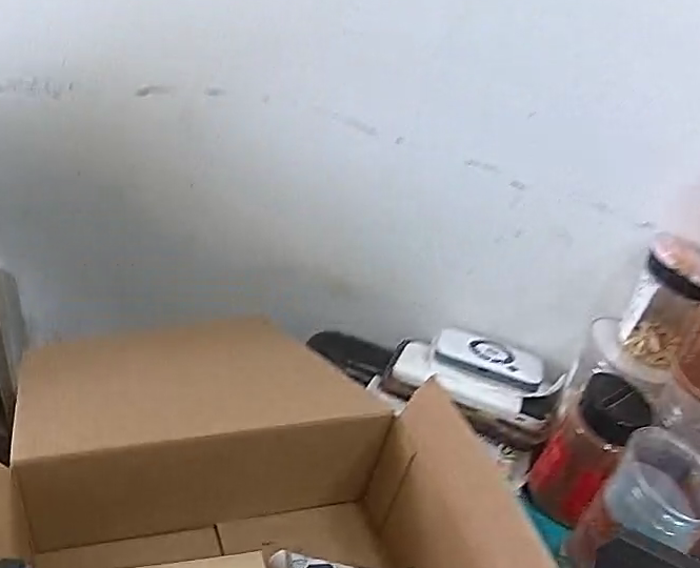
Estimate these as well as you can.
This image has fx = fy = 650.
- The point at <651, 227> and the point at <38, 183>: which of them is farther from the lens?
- The point at <38, 183>
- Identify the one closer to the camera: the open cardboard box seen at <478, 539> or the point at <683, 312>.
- The open cardboard box seen at <478, 539>
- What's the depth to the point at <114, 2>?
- About 21.4 inches
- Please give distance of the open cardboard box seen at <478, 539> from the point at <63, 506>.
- About 9.2 inches
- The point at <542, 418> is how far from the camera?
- About 20.2 inches
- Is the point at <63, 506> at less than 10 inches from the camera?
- No
